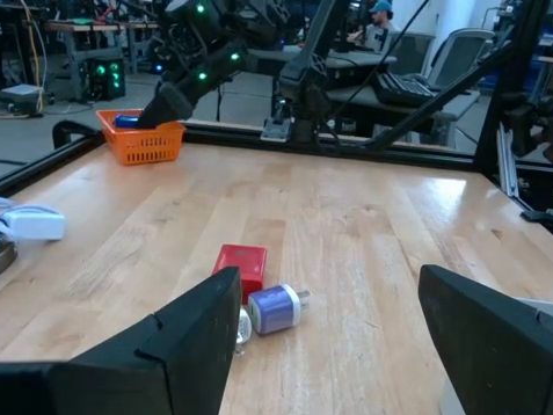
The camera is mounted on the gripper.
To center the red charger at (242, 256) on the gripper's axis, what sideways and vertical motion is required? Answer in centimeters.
left by 5.8 and down by 10.1

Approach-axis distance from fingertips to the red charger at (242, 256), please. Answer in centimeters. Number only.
21.5

